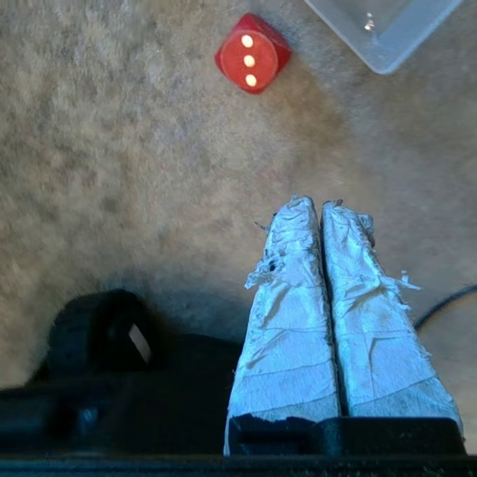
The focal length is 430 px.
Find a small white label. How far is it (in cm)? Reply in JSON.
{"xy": [136, 336], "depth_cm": 51.9}
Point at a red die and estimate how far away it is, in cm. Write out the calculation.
Position in the image: (254, 53)
Edge pixels: (228, 35), (276, 75)
Apparent size = sqrt((276 - 228)^2 + (75 - 35)^2) = 62 px
Actual size: about 4.9 cm
Depth = focal length * actual size / apparent size = 430 * 4.9 / 62 = 34.0 cm
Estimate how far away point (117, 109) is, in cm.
42.9
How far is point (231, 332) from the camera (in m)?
0.58
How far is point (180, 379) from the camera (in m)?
0.41
